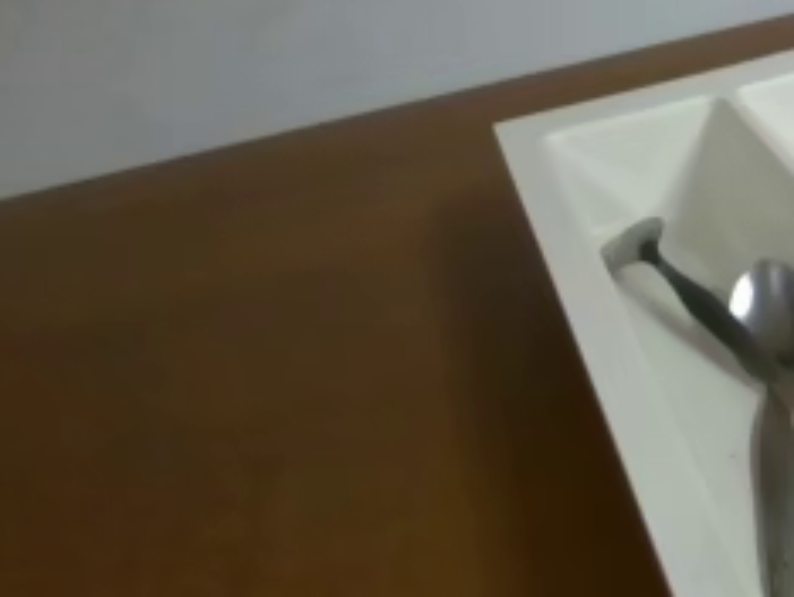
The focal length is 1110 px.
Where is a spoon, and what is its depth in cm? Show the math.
Position in the image: (761, 327)
Edge pixels: (719, 341), (780, 263)
Size in the image = sqrt((780 - 719)**2 + (341 - 263)**2) = 99 px
True size ~ 3.3 cm
Distance from the camera = focal length * true size / size in the image = 1110 * 3.3 / 99 = 37.0 cm
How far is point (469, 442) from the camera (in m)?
0.374
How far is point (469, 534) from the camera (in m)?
0.337
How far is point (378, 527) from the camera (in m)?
0.348
